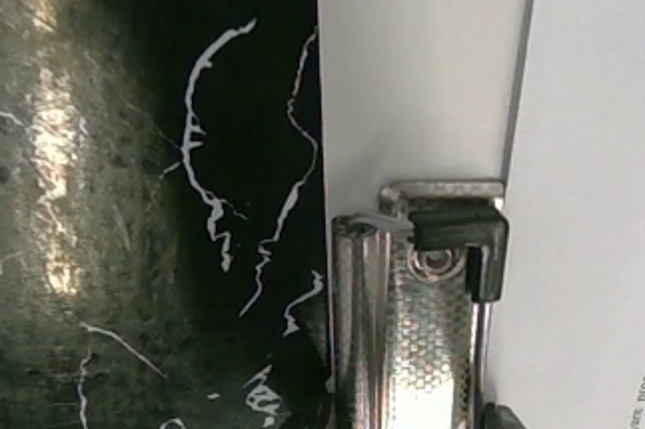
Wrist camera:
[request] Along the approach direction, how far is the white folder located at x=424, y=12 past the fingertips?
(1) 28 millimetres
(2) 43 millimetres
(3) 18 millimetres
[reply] (1)
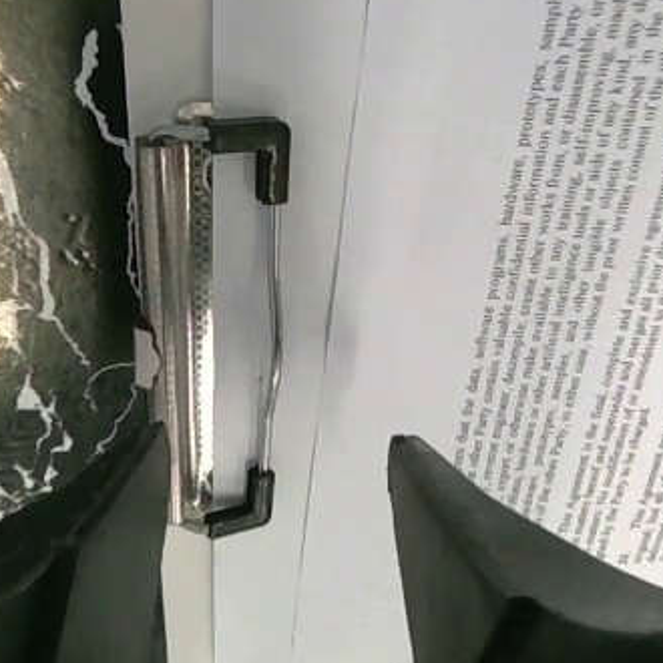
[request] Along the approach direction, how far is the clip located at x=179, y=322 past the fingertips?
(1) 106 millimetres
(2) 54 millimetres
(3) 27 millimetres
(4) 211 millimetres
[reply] (3)
